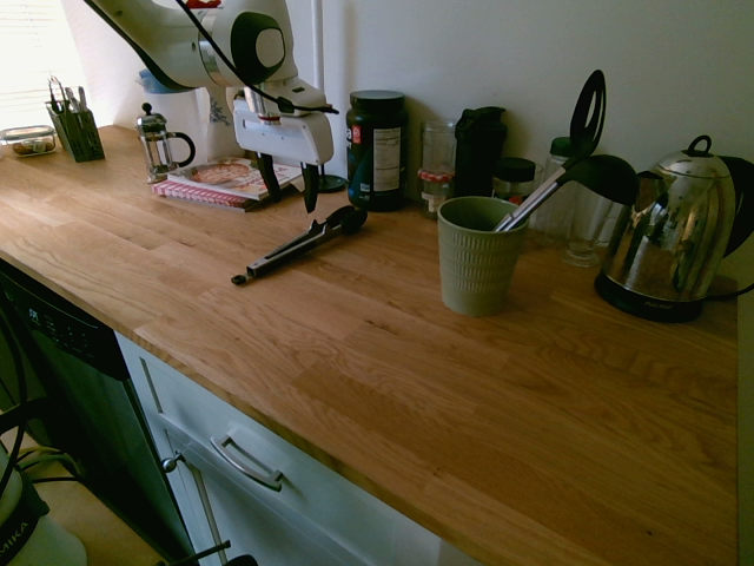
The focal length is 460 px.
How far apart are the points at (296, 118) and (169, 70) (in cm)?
17.8
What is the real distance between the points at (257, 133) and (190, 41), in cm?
20.1
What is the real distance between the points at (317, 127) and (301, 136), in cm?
3.6
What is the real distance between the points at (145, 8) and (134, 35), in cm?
3.5
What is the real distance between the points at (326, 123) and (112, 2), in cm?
30.1
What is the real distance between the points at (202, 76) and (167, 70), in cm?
4.8
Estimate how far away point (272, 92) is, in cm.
68.2
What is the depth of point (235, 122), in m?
0.793
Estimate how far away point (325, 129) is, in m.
0.711
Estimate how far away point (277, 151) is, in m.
0.765
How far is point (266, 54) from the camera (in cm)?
60.7
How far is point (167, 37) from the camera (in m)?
0.591
